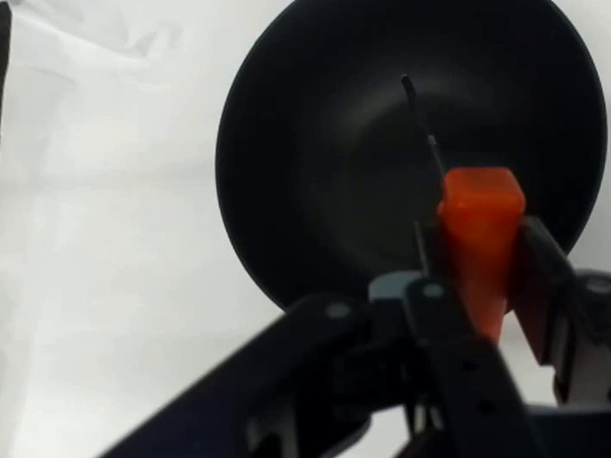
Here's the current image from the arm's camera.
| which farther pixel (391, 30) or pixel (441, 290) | pixel (391, 30) |
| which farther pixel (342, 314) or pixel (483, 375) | pixel (342, 314) |
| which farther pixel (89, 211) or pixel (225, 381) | pixel (89, 211) |
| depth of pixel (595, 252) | 11.0 inches |
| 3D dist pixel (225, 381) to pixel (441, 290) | 1.9 inches |
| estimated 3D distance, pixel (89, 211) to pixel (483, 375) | 14.8 inches |
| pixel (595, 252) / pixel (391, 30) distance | 6.0 inches |
